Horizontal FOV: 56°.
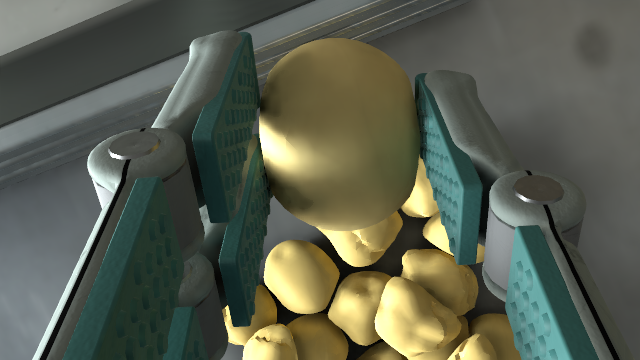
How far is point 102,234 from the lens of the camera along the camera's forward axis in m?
0.077

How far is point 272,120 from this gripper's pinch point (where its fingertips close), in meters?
0.016

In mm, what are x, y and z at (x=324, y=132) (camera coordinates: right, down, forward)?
(1, -10, 128)

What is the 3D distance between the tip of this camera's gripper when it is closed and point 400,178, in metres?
0.015

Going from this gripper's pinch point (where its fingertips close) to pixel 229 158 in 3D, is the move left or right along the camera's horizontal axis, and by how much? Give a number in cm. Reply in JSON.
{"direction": "left", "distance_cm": 2.0}

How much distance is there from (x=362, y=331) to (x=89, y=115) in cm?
13.0

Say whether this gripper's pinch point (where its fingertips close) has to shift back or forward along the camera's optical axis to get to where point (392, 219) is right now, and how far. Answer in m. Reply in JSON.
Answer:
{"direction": "forward", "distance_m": 0.105}

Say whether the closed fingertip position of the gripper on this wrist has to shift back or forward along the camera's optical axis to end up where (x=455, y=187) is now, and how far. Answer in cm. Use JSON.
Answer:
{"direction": "back", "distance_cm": 2.8}

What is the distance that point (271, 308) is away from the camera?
251mm

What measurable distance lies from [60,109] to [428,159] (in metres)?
0.124

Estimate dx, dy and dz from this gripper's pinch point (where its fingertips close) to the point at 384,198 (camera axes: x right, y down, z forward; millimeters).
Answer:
(10, 11, 4)

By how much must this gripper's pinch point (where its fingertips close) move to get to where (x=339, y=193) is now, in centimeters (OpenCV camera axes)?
(0.0, 0.9, 0.1)

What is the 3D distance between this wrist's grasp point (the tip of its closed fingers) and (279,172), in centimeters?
1.5

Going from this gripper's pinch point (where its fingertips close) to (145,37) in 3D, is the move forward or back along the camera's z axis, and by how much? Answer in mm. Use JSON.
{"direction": "forward", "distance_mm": 68}

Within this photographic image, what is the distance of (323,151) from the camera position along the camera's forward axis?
0.129 m

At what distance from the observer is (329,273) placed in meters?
0.242

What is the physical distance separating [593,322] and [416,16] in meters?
0.155

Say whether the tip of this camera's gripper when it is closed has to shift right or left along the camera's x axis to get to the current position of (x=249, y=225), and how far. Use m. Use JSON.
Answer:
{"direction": "left", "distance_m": 0.019}

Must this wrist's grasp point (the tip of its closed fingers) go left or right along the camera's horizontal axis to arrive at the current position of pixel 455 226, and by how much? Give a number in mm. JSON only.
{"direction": "right", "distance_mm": 20}

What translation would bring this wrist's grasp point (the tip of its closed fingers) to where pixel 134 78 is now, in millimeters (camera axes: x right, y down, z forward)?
(-62, -25, 57)
